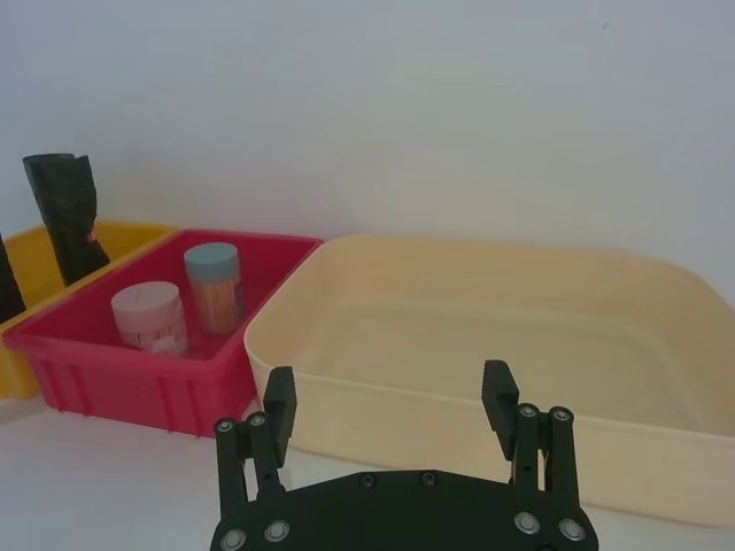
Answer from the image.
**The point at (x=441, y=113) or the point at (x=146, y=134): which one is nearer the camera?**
That's the point at (x=441, y=113).

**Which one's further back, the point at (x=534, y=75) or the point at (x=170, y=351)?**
The more distant is the point at (x=534, y=75).

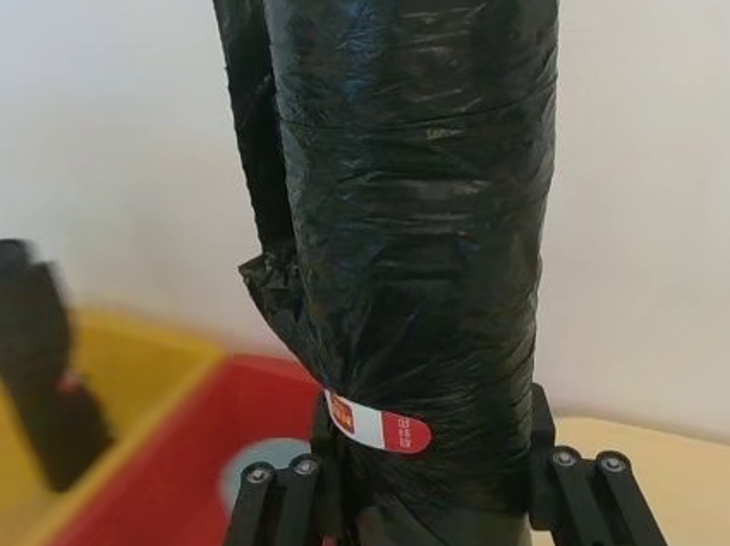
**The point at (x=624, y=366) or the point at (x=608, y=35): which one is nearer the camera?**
That's the point at (x=608, y=35).

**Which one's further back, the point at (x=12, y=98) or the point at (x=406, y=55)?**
The more distant is the point at (x=12, y=98).

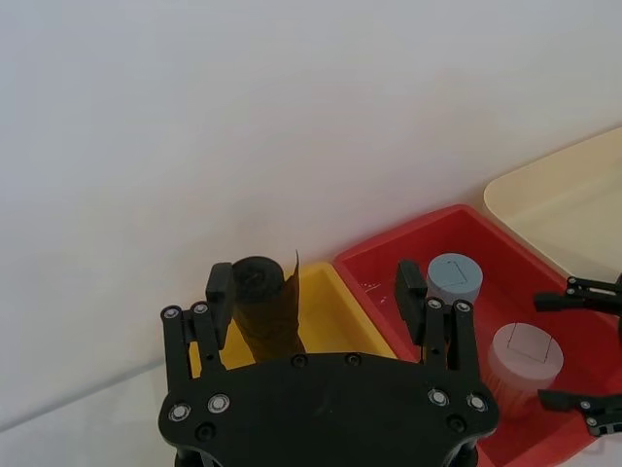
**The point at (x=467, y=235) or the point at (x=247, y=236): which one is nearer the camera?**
That's the point at (x=247, y=236).

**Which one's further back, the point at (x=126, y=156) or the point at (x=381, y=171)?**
The more distant is the point at (x=381, y=171).

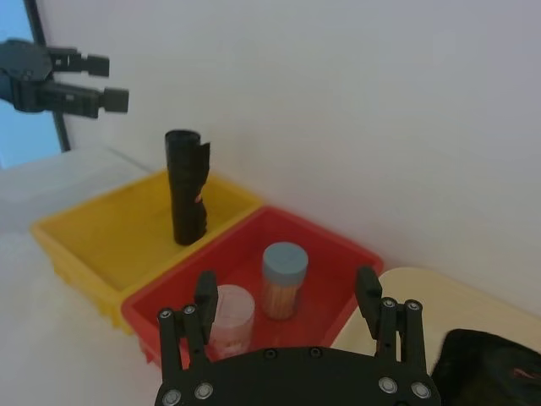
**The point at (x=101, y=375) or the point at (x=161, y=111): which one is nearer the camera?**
That's the point at (x=101, y=375).

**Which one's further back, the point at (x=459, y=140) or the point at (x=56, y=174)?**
The more distant is the point at (x=56, y=174).

